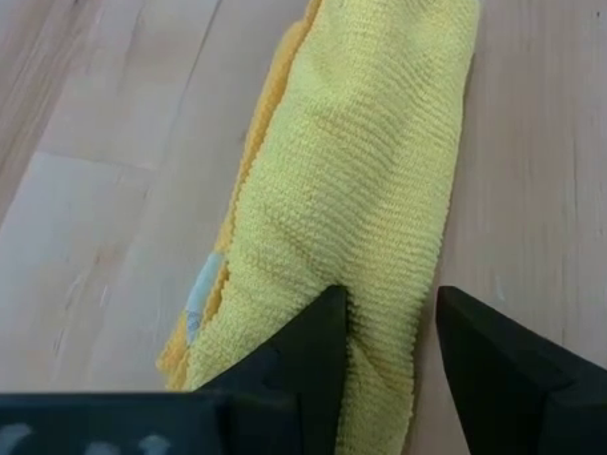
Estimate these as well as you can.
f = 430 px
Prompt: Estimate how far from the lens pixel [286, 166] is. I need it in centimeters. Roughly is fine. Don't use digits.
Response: eleven centimetres

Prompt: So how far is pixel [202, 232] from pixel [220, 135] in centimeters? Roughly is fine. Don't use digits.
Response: three centimetres

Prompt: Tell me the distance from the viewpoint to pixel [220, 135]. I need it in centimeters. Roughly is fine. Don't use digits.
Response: thirteen centimetres

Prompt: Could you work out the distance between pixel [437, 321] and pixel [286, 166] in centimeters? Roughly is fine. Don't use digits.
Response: five centimetres

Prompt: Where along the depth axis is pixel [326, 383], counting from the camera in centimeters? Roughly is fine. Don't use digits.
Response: seven centimetres

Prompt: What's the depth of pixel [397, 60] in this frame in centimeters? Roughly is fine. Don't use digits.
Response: eleven centimetres

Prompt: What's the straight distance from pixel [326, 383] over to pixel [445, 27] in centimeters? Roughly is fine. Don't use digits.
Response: ten centimetres

